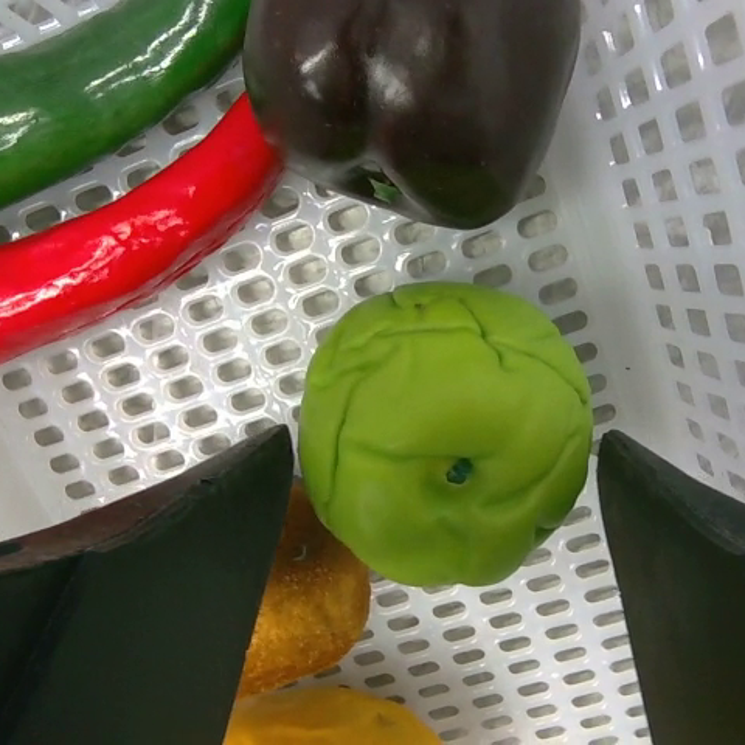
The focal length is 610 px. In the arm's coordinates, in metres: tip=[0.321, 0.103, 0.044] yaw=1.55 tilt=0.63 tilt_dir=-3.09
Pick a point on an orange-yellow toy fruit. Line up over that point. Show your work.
Orange-yellow toy fruit: at (297, 714)
Where the gripper would land: (440, 444)
Offset right in the image ≈ -0.042 m
Offset up in the image ≈ -0.083 m
Image right, in the arm's axes = (cos(yaw), sin(yaw)) = (cos(1.55), sin(1.55)) = (0.021, 1.000)
Image up, in the arm's axes = (-sin(yaw), cos(yaw)) = (-1.000, 0.021)
Move = offset right × image right + offset up × image up = -0.042 × (0.021, 1.000) + (-0.083) × (-1.000, 0.021) = (0.082, -0.044) m
Goal = tip + move = (0.321, 0.103) + (0.082, -0.044) = (0.403, 0.059) m
Distance to move = √(0.082² + (-0.044)²) = 0.093 m
Lined up to begin with (within 0.02 m)? 0.093 ≥ 0.02, so no
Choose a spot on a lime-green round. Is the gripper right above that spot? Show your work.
Lime-green round: at (444, 427)
Where the gripper would land: (440, 444)
Offset right in the image ≈ 0.005 m
Offset up in the image ≈ 0.016 m
Image right, in the arm's axes = (cos(yaw), sin(yaw)) = (cos(1.55), sin(1.55)) = (0.021, 1.000)
Image up, in the arm's axes = (-sin(yaw), cos(yaw)) = (-1.000, 0.021)
Move = offset right × image right + offset up × image up = 0.005 × (0.021, 1.000) + 0.016 × (-1.000, 0.021) = (-0.016, 0.005) m
Goal = tip + move = (0.321, 0.103) + (-0.016, 0.005) = (0.305, 0.108) m
Distance to move = √((-0.016)² + 0.005²) = 0.017 m
Lined up (within 0.02 m)? 0.017 < 0.02, so yes
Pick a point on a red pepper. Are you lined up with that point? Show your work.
Red pepper: at (31, 291)
Where the gripper would land: (440, 444)
Offset right in the image ≈ -0.096 m
Offset up in the image ≈ 0.038 m
Image right, in the arm's axes = (cos(yaw), sin(yaw)) = (cos(1.55), sin(1.55)) = (0.021, 1.000)
Image up, in the arm's axes = (-sin(yaw), cos(yaw)) = (-1.000, 0.021)
Move = offset right × image right + offset up × image up = -0.096 × (0.021, 1.000) + 0.038 × (-1.000, 0.021) = (-0.040, -0.095) m
Goal = tip + move = (0.321, 0.103) + (-0.040, -0.095) = (0.281, 0.008) m
Distance to move = √((-0.040)² + (-0.095)²) = 0.103 m
Lined up (within 0.02 m)? 0.103 ≥ 0.02, so no
